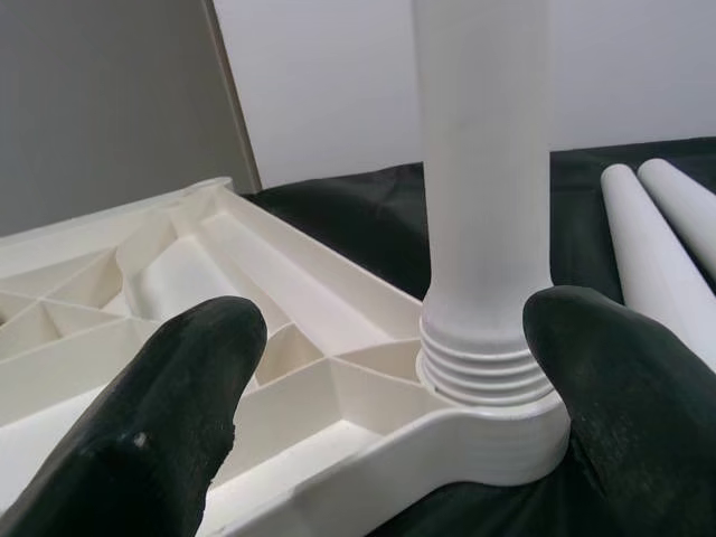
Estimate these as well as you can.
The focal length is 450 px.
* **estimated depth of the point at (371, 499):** 132mm.
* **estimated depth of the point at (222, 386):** 78mm.
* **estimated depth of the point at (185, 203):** 442mm.
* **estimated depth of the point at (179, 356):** 70mm.
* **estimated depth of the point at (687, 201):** 241mm.
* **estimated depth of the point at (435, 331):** 145mm.
